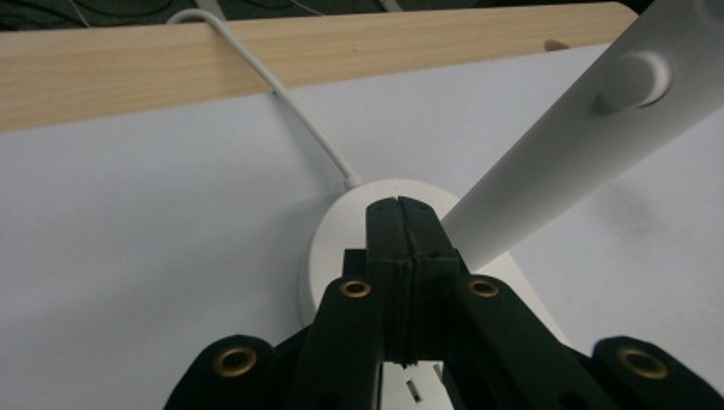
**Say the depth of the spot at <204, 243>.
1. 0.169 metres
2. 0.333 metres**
1

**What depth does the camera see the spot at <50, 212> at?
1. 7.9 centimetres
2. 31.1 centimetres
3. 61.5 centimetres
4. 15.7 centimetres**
4

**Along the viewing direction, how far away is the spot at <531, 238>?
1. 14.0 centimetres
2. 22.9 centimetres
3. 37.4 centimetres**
2

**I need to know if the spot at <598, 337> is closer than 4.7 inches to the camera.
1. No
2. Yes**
1

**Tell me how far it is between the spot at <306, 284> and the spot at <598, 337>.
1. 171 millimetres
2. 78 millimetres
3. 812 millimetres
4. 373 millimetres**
1

